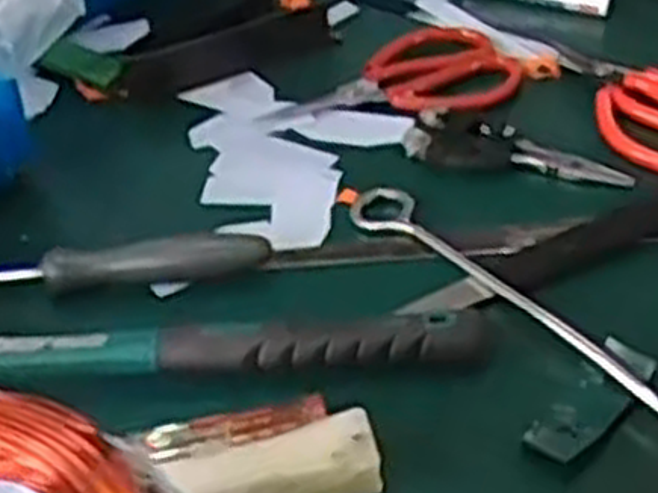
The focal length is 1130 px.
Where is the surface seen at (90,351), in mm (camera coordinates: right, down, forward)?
(-99, 45, 496)

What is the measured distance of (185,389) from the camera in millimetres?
494

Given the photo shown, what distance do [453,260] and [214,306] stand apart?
117 mm

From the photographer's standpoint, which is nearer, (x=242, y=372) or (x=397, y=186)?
(x=242, y=372)

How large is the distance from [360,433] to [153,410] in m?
0.10

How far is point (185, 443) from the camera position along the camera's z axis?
1.553 feet

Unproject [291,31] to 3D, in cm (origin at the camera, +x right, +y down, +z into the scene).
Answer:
(-2.2, -13.3, 71.9)

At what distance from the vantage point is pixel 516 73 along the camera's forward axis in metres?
0.67

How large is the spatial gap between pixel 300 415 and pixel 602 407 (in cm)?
12.9

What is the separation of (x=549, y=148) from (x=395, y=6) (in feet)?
0.63

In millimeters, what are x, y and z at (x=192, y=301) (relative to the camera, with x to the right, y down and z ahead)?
(-64, 27, 557)

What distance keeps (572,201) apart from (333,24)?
217 mm

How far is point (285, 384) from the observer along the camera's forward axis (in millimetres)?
492

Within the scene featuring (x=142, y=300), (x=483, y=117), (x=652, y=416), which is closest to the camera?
(x=652, y=416)

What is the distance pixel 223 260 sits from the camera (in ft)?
1.80

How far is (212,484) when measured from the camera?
437mm

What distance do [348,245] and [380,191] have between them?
4.0 cm

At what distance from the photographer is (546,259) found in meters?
0.55

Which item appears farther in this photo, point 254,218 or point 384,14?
point 384,14

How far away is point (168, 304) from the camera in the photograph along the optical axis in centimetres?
55.7

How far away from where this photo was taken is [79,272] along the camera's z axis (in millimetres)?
551

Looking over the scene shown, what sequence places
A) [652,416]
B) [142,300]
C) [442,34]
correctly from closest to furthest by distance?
[652,416] → [142,300] → [442,34]

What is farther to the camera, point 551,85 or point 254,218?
point 551,85
